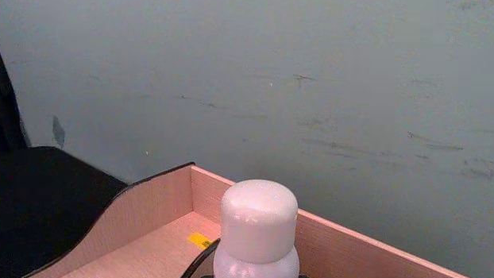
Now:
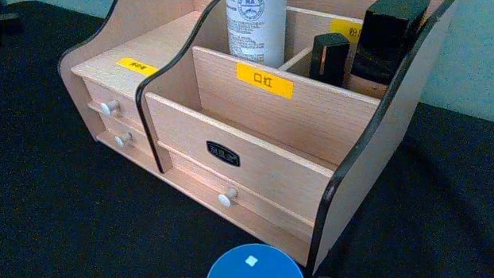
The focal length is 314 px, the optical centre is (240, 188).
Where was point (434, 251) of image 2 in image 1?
out of view
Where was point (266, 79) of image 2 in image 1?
out of view
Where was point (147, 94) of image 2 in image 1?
out of view
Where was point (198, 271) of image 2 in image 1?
out of view
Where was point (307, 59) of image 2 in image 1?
out of view
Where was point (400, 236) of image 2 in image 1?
out of view
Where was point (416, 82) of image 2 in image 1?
out of view
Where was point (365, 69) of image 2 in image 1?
out of view
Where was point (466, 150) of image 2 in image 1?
out of view
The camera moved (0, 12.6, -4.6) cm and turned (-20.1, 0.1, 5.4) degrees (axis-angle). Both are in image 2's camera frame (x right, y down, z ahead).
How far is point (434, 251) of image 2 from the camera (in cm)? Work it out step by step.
Same point in image 1: out of view, so can't triangulate
Estimated depth ≈ 23.1 cm
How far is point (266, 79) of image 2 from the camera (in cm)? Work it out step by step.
Same point in image 1: out of view, so can't triangulate
Estimated depth ≈ 22.8 cm
